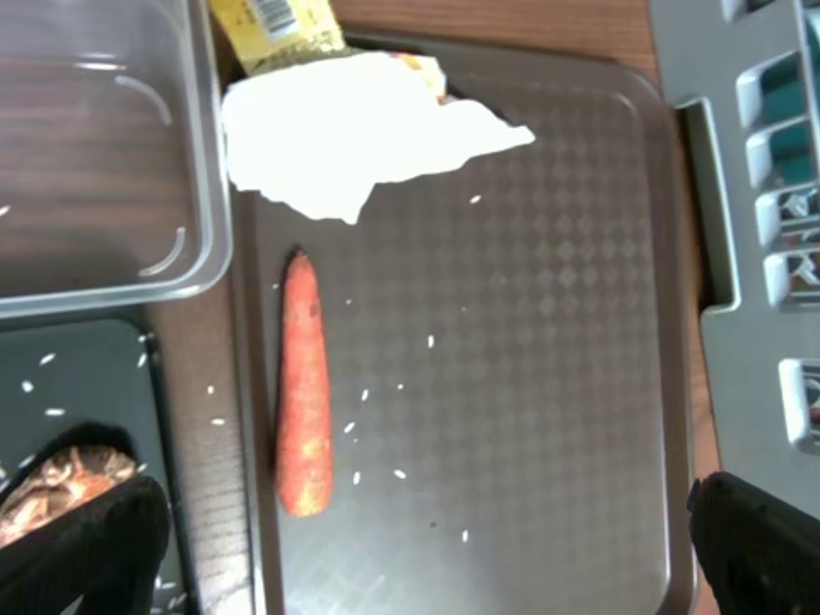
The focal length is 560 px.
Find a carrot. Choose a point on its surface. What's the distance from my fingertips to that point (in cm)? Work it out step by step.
Where the fingertips would meet: at (429, 505), depth ≈ 9.5 cm
Carrot: at (303, 446), depth ≈ 28.2 cm
Ahead = object depth - fingertip depth = 28.2 - 9.5 = 18.7 cm
Right of the fingertips ≈ -6.6 cm
Down from the fingertips ≈ 3.6 cm
Straight-line distance = √(ahead² + right² + down²) = √(18.7² + (-6.6)² + 3.6²) = 20.2 cm
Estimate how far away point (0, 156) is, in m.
0.255
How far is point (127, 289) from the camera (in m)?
0.193
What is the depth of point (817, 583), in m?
0.066
